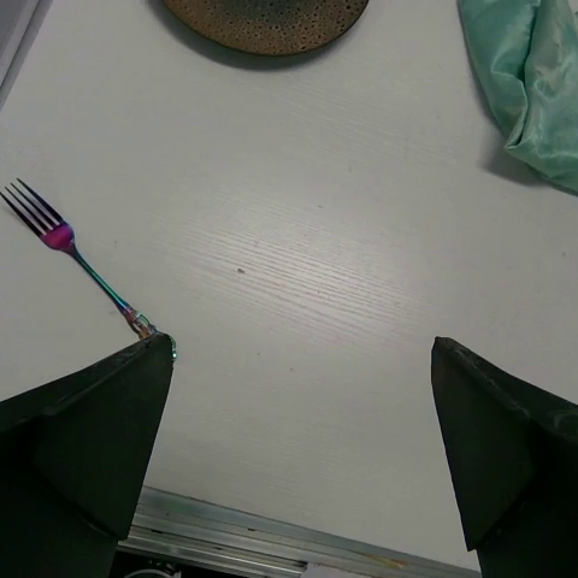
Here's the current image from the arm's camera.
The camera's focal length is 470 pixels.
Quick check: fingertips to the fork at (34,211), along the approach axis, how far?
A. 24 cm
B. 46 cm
A
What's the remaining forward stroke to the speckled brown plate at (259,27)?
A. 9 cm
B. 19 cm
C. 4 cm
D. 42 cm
D
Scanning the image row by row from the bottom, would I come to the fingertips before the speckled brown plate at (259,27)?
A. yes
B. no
A
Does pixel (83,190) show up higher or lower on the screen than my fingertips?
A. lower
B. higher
B
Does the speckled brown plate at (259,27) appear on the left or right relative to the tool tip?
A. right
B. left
B
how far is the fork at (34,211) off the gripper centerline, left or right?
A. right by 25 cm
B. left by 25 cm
B
